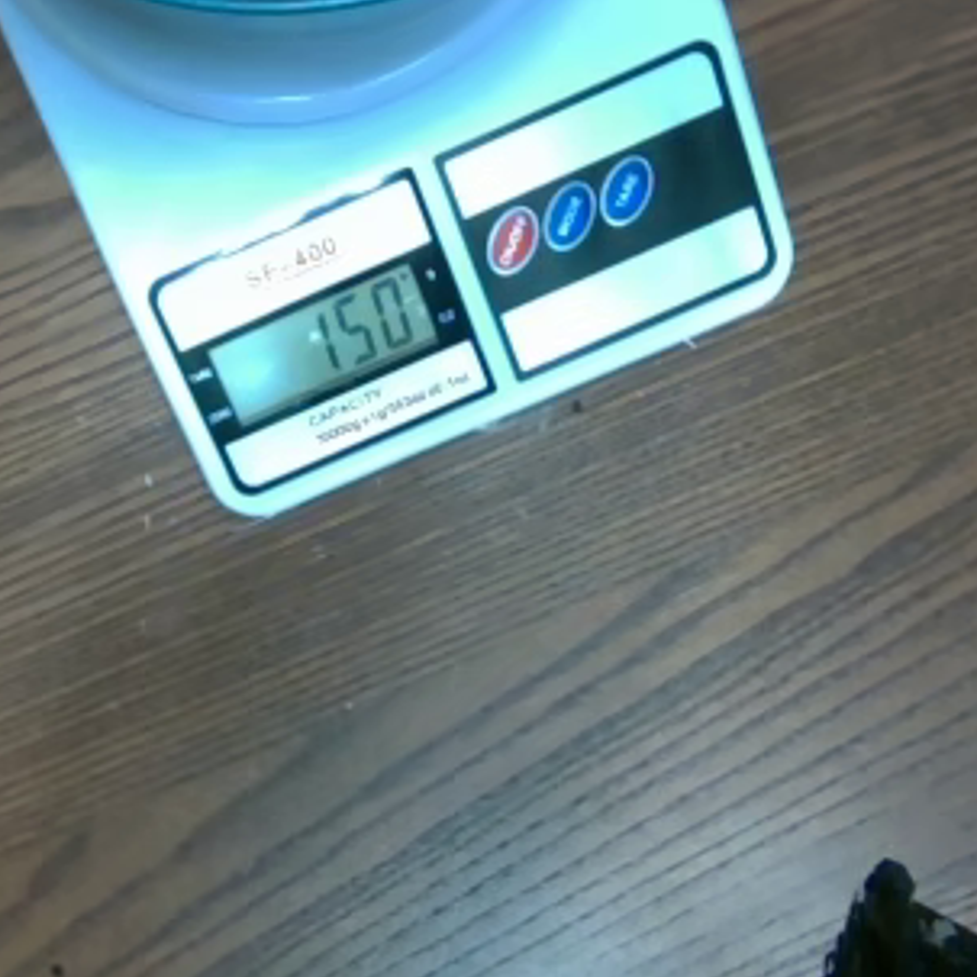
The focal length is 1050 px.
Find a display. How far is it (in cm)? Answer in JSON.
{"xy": [362, 327], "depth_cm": 25.2}
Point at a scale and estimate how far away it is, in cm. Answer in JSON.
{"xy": [427, 188], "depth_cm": 24.4}
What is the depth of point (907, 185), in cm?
26.4
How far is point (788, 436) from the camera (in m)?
0.275
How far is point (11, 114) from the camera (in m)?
0.261
